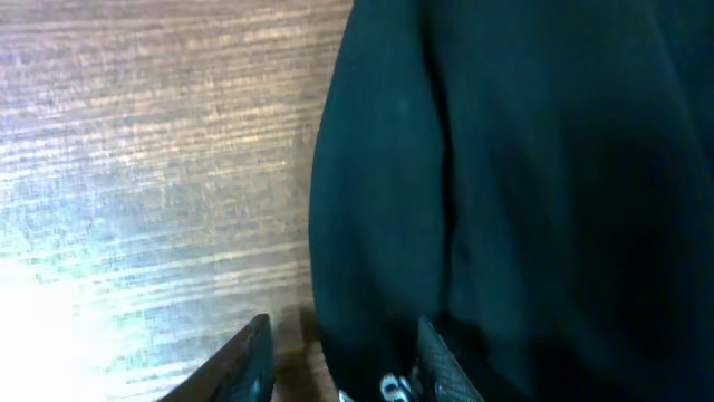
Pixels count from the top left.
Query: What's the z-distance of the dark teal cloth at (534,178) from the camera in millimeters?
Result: 112 mm
